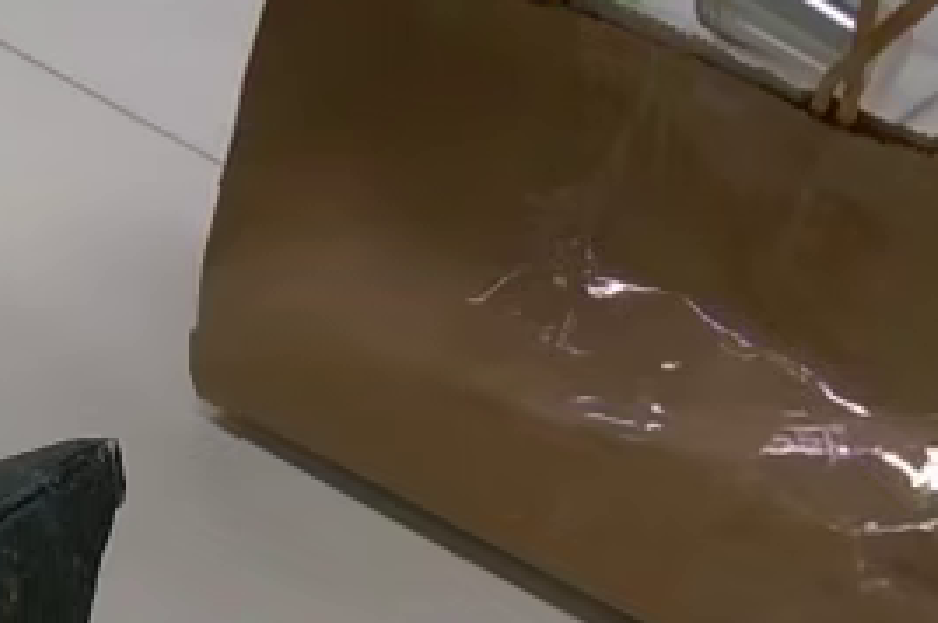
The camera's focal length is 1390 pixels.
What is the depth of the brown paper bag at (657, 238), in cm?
32.8
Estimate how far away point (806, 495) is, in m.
0.305
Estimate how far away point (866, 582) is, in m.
0.299
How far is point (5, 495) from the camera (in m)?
0.083
